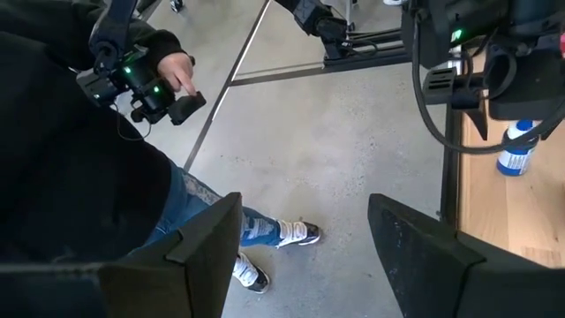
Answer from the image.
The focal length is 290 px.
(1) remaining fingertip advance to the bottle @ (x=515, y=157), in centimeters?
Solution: Estimated 24.4 cm.
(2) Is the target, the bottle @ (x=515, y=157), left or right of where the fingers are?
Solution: Right, judging by the image.
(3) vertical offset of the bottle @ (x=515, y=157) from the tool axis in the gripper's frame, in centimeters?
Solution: It's 7.3 cm down in the gripper's frame.
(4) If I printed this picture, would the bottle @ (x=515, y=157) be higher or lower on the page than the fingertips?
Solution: The bottle @ (x=515, y=157) is higher in the picture.
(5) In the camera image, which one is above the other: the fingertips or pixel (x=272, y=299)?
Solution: The fingertips appear above pixel (x=272, y=299) in the camera image.
